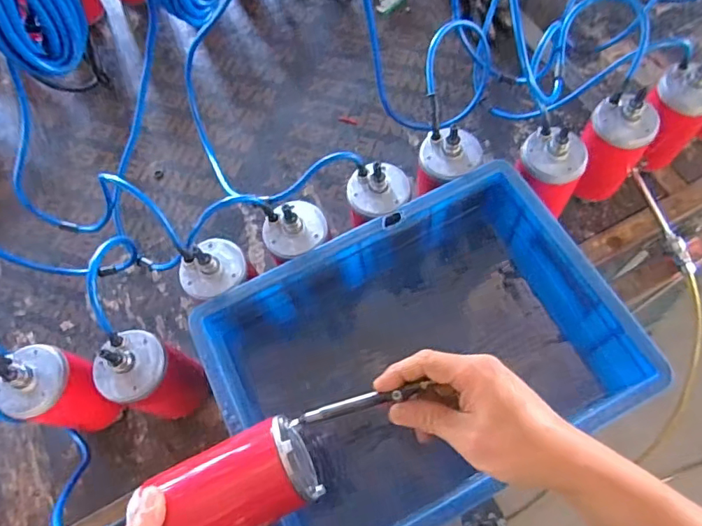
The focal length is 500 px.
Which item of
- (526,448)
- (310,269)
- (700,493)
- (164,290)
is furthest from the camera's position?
(700,493)

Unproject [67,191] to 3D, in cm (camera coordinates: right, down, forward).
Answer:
(-42.5, -10.7, 77.3)

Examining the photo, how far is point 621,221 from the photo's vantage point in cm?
68.8

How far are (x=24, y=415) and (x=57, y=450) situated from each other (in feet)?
0.441

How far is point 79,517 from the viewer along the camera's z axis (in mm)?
589

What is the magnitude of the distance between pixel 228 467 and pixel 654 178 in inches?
26.66

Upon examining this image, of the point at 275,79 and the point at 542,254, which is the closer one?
the point at 542,254

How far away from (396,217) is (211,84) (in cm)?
46.3

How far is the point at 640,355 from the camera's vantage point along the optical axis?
1.571ft

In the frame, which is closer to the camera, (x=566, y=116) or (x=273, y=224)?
(x=273, y=224)

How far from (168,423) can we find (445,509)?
36.3 centimetres

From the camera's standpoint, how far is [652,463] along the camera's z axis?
1227 millimetres

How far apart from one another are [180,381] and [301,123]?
42.7 cm

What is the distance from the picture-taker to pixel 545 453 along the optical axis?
1.143 feet

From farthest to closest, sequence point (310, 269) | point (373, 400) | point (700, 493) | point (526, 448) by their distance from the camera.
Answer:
1. point (700, 493)
2. point (310, 269)
3. point (373, 400)
4. point (526, 448)

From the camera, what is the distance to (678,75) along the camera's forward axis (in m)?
0.599

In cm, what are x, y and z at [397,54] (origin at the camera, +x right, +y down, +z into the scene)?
(7.8, -34.5, 83.1)

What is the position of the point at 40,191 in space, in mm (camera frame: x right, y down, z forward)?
(-463, -107, 772)

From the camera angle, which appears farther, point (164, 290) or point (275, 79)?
point (275, 79)

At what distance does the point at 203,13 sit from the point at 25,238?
0.513 meters

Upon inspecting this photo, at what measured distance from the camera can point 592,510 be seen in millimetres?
347

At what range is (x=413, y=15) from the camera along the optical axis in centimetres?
86.2

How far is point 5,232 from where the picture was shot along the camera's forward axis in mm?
769
